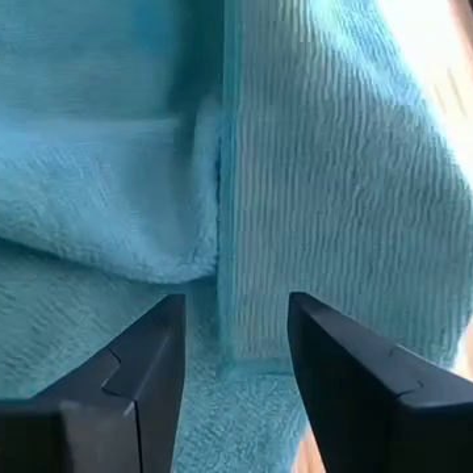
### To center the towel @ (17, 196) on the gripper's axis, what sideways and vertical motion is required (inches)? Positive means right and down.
-2.3, -1.1

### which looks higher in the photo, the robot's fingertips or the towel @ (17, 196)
the towel @ (17, 196)

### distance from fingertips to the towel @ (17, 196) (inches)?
2.6

